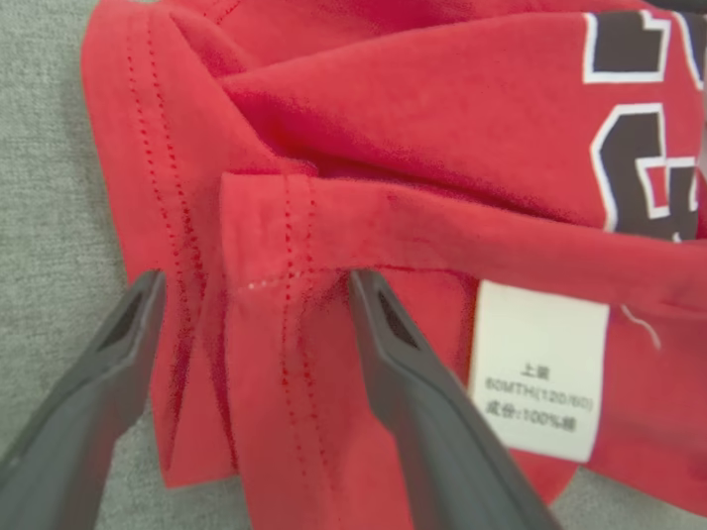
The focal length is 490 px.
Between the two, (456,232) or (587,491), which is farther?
(587,491)

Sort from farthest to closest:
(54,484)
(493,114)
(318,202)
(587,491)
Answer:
(587,491), (493,114), (318,202), (54,484)

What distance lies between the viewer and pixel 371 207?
0.333 feet

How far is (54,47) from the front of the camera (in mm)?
112

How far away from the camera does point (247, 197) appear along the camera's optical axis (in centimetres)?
9.2

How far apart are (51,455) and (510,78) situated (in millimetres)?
117

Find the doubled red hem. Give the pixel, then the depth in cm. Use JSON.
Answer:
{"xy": [275, 218], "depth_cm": 9.4}

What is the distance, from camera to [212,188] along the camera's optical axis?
10.3cm

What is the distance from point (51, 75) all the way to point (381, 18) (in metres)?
0.09

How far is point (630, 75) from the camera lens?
5.02 inches

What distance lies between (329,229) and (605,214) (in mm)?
67

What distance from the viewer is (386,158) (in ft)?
0.38

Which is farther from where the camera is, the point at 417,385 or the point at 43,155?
the point at 43,155

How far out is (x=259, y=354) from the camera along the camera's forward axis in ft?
0.32

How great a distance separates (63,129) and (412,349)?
97 mm

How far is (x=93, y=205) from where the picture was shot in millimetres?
108

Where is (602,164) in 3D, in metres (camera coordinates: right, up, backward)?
(0.057, 0.024, -0.125)

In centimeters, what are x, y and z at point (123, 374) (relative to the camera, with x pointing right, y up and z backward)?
(-3.7, -1.8, -7.4)
